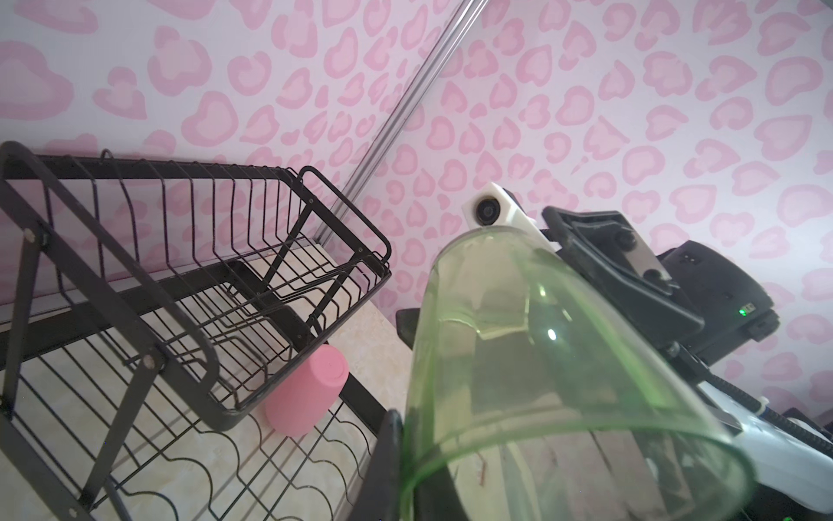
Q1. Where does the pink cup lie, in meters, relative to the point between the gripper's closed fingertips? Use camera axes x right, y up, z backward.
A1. (-0.132, -0.115, -0.271)

